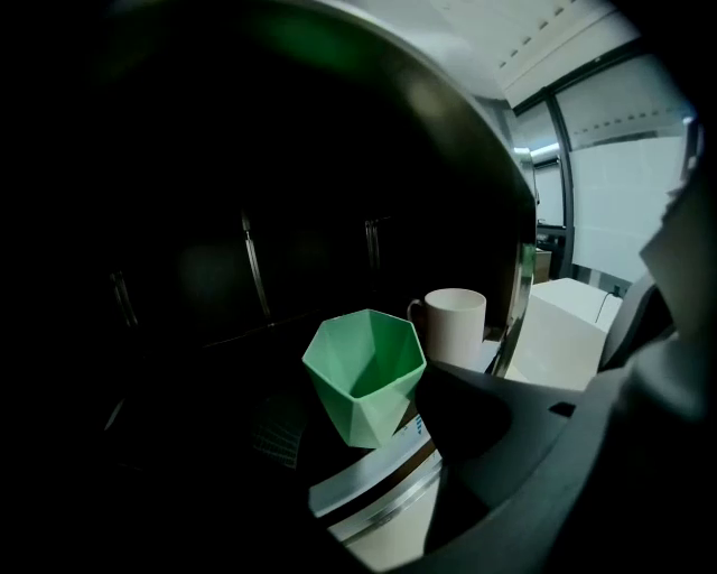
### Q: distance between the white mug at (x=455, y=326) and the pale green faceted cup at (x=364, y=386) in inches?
About 5.2 inches.

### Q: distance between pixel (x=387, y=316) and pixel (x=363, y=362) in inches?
About 1.6 inches.

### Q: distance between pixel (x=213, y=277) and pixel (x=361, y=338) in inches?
About 16.2 inches.

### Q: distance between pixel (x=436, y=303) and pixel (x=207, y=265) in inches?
About 18.7 inches.

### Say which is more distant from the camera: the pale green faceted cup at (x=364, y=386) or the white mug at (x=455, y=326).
The white mug.

